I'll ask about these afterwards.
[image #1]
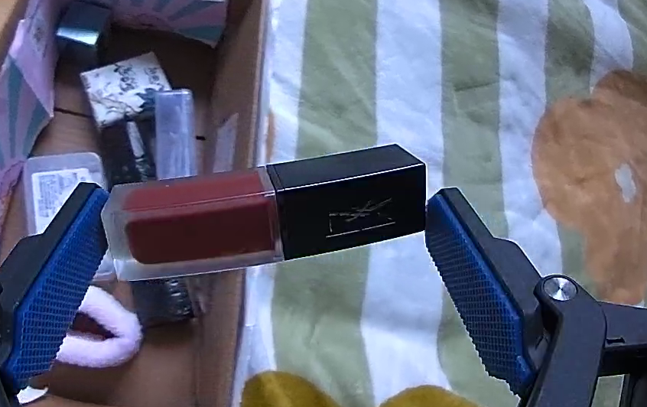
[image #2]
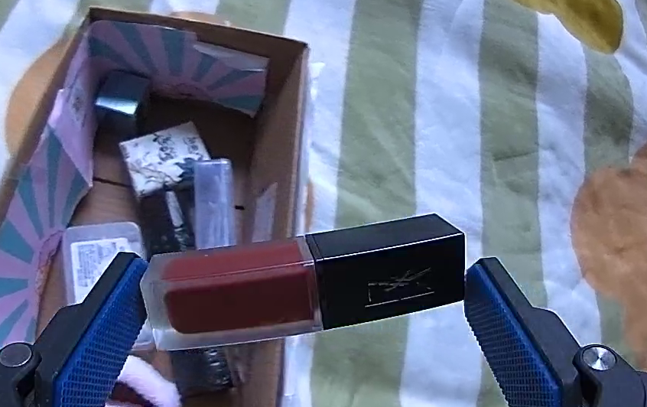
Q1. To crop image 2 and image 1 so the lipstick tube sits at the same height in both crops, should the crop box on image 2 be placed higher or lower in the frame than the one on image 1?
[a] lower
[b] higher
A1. a

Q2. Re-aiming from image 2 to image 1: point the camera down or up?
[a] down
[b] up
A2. a

